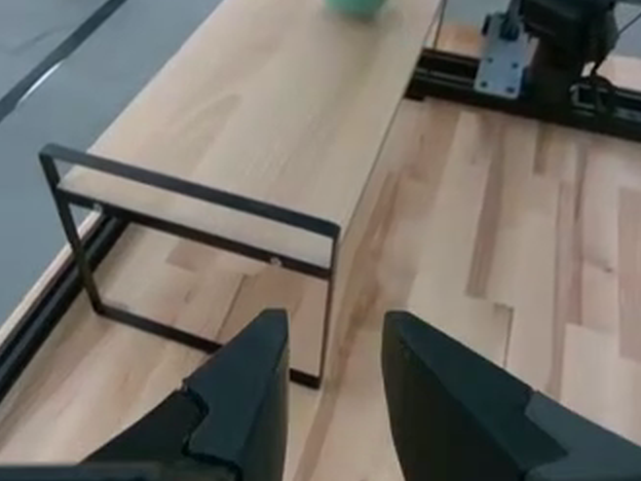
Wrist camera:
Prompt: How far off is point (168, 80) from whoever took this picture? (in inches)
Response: 20.0in

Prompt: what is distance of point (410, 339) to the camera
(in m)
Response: 0.093m

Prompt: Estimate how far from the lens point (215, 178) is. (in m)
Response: 0.436m

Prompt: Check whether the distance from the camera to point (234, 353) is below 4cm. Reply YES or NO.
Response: NO

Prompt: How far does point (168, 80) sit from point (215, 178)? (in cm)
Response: 12.4cm

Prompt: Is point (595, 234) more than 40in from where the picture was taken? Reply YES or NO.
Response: NO

